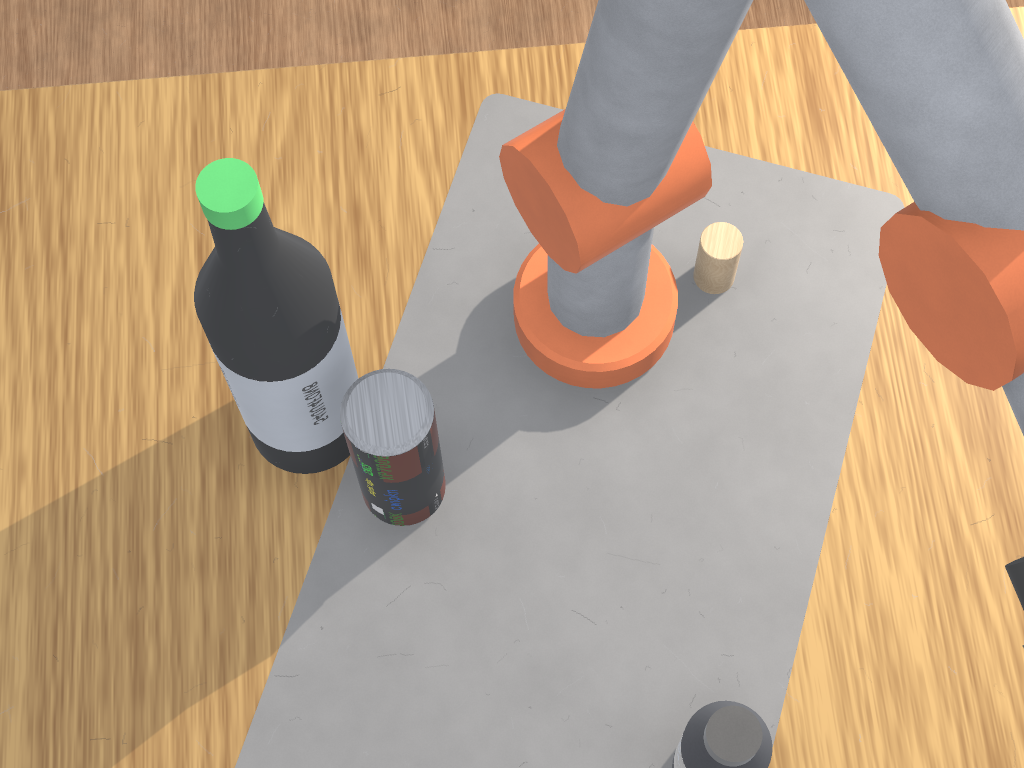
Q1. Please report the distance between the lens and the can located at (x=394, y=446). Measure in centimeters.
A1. 90.4 cm

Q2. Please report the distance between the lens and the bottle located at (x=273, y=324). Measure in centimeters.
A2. 85.6 cm

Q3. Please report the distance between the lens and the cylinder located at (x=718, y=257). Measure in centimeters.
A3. 104.1 cm

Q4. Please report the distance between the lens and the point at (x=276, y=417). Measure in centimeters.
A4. 95.2 cm

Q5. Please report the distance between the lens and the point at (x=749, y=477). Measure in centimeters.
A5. 103.6 cm

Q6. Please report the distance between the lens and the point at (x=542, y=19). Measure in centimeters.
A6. 221.5 cm

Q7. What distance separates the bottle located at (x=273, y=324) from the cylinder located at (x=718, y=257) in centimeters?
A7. 32.1 cm

